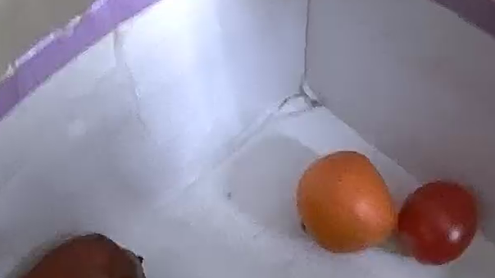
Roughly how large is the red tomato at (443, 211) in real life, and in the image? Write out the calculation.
Actual size: about 4.0 cm
Endpoints: (414, 259), (461, 183)
Size in the image = sqrt((461 - 414)^2 + (259 - 183)^2) = 89 px
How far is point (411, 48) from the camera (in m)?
0.191
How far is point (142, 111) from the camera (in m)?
0.188
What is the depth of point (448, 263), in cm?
22.7
